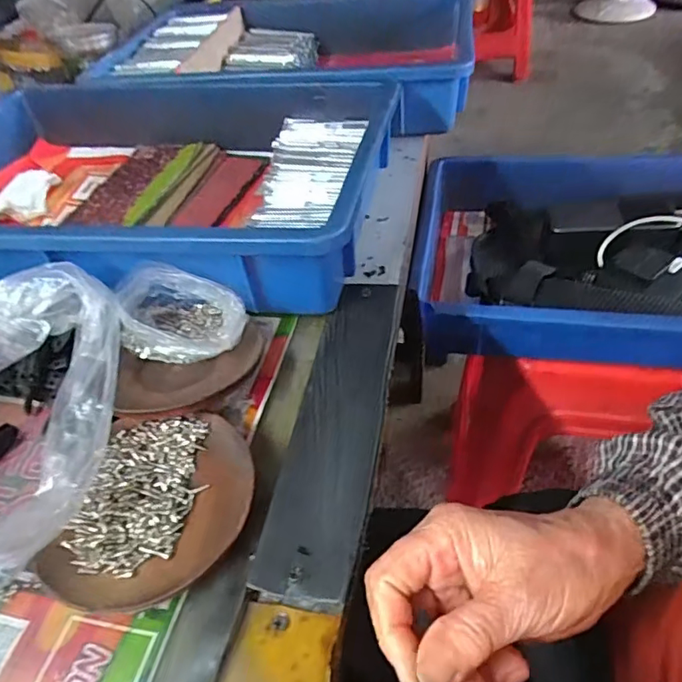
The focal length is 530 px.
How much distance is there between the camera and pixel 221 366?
349 mm

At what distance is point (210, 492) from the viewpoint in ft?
0.956

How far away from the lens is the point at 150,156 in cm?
57.7

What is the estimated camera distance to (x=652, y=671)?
0.889 ft

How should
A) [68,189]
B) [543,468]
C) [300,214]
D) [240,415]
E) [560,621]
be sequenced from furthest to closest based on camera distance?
1. [543,468]
2. [68,189]
3. [300,214]
4. [240,415]
5. [560,621]

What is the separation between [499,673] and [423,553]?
2.30 inches

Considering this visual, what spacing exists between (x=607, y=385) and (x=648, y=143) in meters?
1.532

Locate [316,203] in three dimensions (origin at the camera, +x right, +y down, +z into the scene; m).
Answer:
(-0.023, -0.126, 0.487)

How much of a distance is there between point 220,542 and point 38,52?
2.283ft

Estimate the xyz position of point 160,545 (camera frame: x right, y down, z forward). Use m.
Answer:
(-0.092, 0.104, 0.272)

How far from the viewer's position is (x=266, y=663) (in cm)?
23.9

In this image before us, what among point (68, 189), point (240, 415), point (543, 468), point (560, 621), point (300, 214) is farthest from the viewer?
point (543, 468)

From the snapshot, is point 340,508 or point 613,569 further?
point 340,508

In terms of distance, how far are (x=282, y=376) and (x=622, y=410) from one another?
0.367 m

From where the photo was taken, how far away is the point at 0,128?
1.880ft

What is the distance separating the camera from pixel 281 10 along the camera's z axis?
0.795m

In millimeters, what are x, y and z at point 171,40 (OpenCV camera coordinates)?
(-220, -390, 691)

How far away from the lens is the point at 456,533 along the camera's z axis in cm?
24.1

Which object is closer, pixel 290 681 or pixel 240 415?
pixel 290 681

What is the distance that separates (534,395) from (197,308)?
0.354m

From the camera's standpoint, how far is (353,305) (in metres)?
0.386

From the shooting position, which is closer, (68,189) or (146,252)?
(146,252)

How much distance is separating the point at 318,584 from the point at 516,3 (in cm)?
279.9
